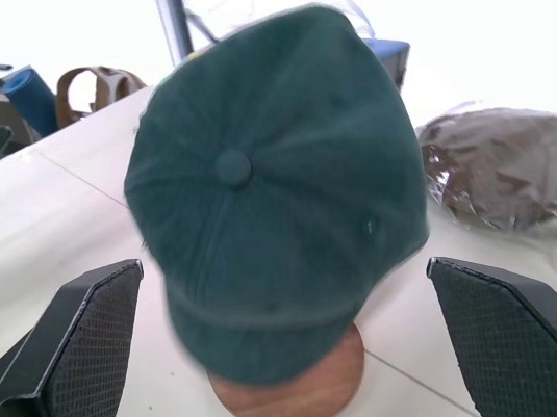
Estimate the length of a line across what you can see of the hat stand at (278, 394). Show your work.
True span: about 12.3 cm
Endpoints: (229, 411), (364, 365)
Span in the image = sqrt((364 - 229)^2 + (411 - 365)^2) = 143 px
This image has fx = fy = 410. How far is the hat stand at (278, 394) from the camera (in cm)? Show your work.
Depth = focal length * true span / span in the image = 410 * 12.3 / 143 = 35.3 cm
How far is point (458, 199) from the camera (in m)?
0.436
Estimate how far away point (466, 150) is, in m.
0.444
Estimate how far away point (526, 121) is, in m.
0.445
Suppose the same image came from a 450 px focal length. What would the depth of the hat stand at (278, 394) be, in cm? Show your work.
Depth = focal length * true span / span in the image = 450 * 12.3 / 143 = 38.7 cm
